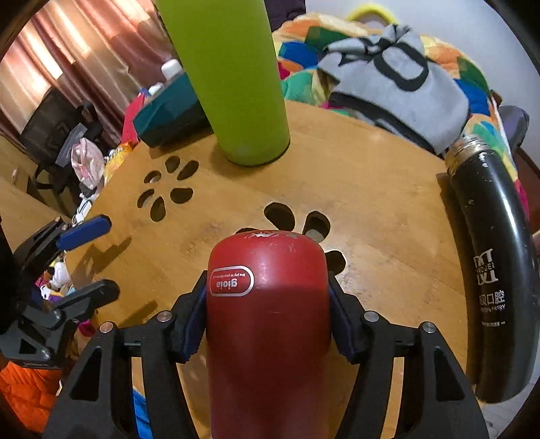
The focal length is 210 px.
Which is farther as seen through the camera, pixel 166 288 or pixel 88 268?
pixel 88 268

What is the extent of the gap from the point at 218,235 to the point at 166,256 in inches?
1.92

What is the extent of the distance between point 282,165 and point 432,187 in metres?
0.138

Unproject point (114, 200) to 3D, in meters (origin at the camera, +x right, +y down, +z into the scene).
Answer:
(-0.180, -0.029, 0.201)

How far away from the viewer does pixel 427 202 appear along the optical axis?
0.438 ft

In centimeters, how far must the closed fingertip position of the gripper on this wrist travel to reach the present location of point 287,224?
4.5

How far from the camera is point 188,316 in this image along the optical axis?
0.075 m

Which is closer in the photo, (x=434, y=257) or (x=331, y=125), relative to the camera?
(x=434, y=257)

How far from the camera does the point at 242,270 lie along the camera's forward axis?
3.15 inches

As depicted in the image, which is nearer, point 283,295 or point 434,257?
point 283,295

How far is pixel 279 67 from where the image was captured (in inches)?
15.45

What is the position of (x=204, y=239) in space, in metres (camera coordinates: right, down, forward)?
(-0.047, 0.012, 0.156)

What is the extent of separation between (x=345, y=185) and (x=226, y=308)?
127 millimetres

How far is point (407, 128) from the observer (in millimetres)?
218

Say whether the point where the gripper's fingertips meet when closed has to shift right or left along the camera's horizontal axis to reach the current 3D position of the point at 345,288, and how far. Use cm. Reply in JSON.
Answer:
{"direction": "right", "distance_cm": 5.1}

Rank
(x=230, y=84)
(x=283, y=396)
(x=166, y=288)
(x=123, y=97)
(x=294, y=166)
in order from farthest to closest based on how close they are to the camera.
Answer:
(x=123, y=97) > (x=294, y=166) > (x=166, y=288) > (x=230, y=84) > (x=283, y=396)

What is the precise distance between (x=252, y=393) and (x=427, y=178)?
0.202 meters

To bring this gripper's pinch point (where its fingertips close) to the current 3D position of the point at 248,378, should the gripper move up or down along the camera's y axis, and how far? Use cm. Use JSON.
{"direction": "down", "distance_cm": 2.4}

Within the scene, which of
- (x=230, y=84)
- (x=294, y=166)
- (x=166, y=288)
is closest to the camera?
(x=230, y=84)

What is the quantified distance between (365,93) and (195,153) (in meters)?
0.250

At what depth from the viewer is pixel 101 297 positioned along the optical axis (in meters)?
0.091

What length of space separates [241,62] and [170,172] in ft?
0.458

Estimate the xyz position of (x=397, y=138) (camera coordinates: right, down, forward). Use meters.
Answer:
(0.132, -0.085, 0.164)

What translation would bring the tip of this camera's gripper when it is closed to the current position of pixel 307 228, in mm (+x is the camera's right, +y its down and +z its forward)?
(29, -34, 18)

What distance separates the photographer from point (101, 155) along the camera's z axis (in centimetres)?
54.9

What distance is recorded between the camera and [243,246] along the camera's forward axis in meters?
0.085

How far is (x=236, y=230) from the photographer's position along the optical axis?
0.154 metres
